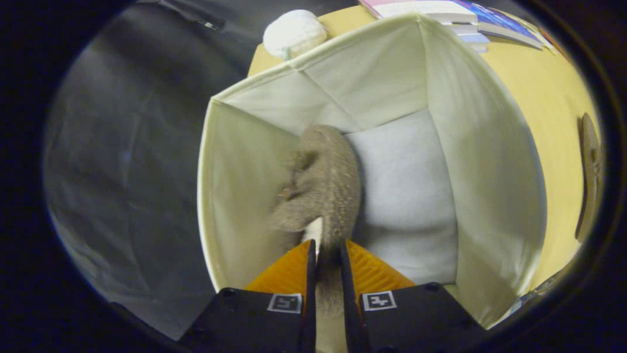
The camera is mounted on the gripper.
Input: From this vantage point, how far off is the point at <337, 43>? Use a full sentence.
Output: The depth of the point at <337, 43> is 94mm.
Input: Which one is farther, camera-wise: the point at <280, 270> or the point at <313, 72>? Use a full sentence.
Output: Comparing how far the point at <280, 270> and the point at <313, 72> are from the camera, the farther is the point at <313, 72>.
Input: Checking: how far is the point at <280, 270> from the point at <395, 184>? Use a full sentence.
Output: The estimated distance from the point at <395, 184> to the point at <280, 270> is 162mm.
